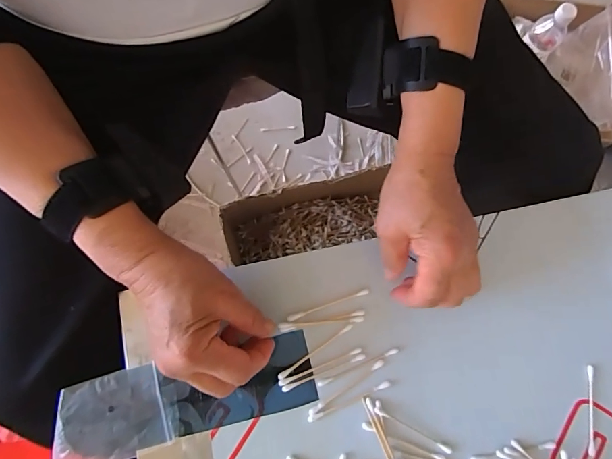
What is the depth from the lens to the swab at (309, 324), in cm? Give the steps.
Opposite edges: (277, 328), (364, 316)
Actual span across the line of sight: about 7.5 cm
Span in the image = sqrt((364 - 277)^2 + (328 - 316)^2) = 88 px
Focal length: about 400 px
Distance from the camera = focal length * actual span / span in the image = 400 * 7.5 / 88 = 34.1 cm
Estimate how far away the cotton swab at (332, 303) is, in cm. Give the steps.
Opposite edges: (287, 320), (369, 290)
Actual span across the line of sight: about 7.6 cm
Span in the image = sqrt((369 - 287)^2 + (320 - 290)^2) = 87 px
Distance from the camera = focal length * actual span / span in the image = 400 * 7.6 / 87 = 34.9 cm
